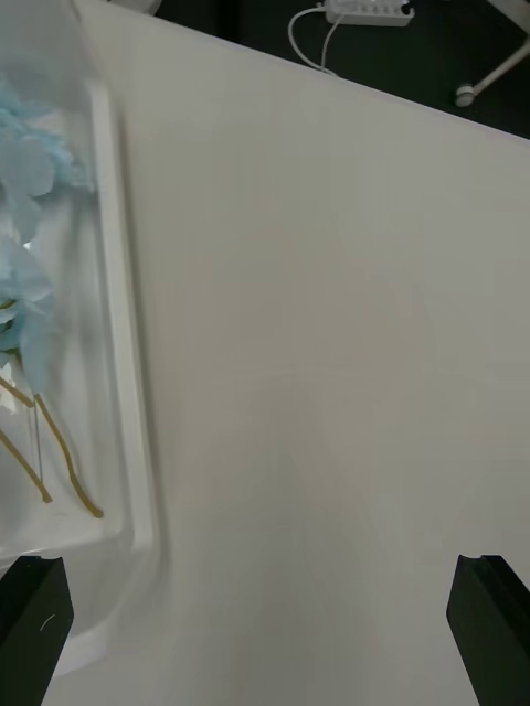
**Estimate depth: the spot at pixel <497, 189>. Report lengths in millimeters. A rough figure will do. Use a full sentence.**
The z-distance from the camera to the spot at pixel <497, 189> is 479 millimeters.

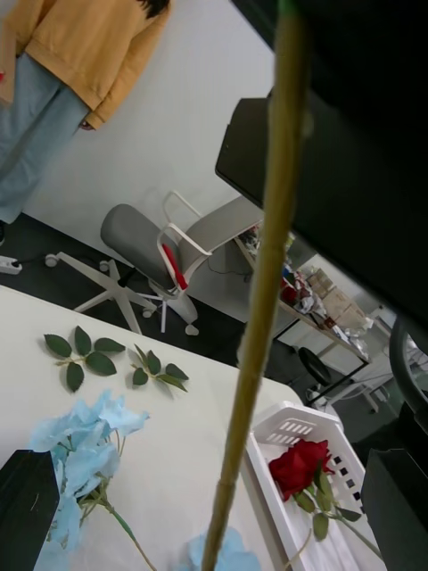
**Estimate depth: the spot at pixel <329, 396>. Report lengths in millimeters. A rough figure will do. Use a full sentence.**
The z-distance from the camera to the spot at pixel <329, 396> is 3530 millimeters.

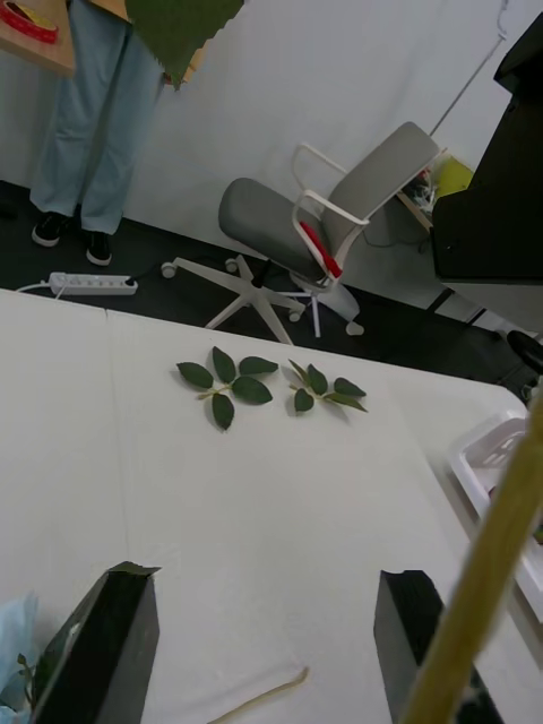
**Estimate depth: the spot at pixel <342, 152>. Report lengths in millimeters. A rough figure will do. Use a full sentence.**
The z-distance from the camera to the spot at pixel <342, 152> is 2084 millimeters.

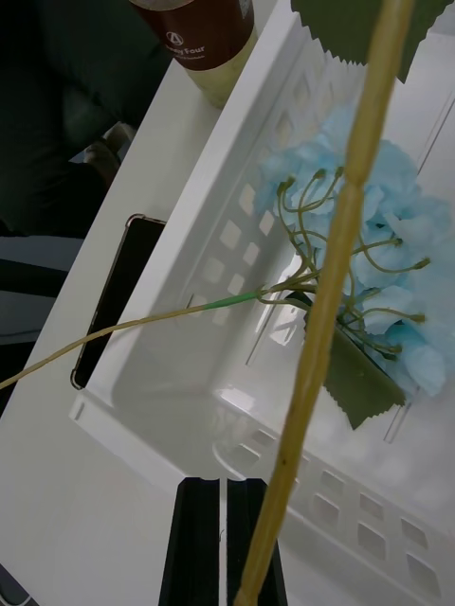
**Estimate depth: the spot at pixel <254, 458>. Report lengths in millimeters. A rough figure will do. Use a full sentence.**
The z-distance from the camera to the spot at pixel <254, 458> is 222 millimeters.

